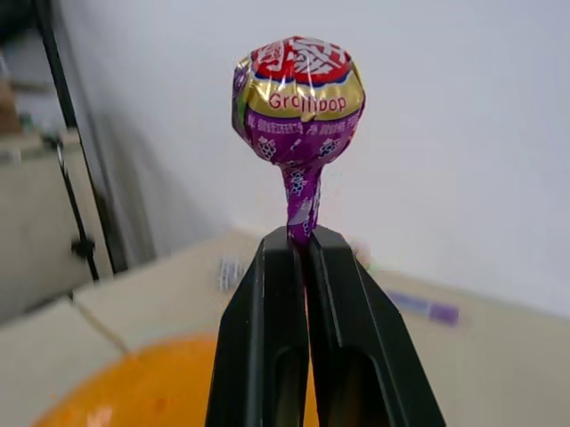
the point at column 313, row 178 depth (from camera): 8.4cm.
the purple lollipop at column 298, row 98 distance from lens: 7.5cm.
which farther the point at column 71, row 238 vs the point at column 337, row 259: The point at column 71, row 238.
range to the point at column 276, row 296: 6.5cm.
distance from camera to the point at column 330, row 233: 8.7cm.
